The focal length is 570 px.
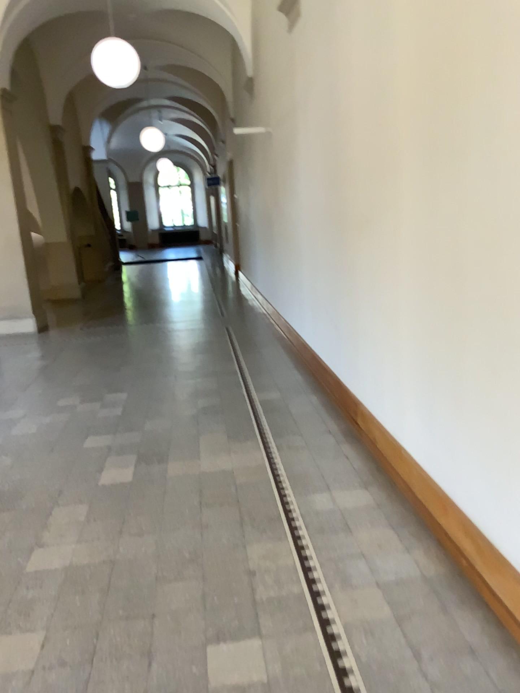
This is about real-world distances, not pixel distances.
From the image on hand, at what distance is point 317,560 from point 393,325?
1.27 metres

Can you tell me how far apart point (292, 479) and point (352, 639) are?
4.07 ft

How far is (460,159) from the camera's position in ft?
6.97

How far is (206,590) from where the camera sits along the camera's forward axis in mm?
2324

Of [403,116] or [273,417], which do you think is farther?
[273,417]

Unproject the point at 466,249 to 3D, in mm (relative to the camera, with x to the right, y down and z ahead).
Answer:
(777, -337, 2154)

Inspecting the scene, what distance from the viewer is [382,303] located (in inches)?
126

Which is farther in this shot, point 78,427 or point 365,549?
point 78,427

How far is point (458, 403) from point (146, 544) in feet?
5.07

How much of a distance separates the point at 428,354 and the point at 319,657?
1333 mm

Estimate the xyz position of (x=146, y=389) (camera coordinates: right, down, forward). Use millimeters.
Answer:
(-970, 439, 4945)

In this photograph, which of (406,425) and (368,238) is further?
(368,238)

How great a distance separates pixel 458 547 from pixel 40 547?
1.88 metres

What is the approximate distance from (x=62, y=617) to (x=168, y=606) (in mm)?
409

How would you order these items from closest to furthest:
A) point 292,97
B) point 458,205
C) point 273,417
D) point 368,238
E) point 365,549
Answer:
point 458,205 < point 365,549 < point 368,238 < point 273,417 < point 292,97

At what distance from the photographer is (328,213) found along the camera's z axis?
4152 millimetres

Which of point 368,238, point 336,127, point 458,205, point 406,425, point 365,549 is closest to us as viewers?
point 458,205

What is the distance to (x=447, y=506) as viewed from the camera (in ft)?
8.25

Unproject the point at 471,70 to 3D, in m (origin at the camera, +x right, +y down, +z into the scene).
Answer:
(0.74, -0.93, 1.99)

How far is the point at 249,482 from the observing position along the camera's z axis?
127 inches

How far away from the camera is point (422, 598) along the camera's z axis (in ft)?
7.16

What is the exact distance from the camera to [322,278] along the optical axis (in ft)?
14.9

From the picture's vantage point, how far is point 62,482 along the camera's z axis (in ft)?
11.0
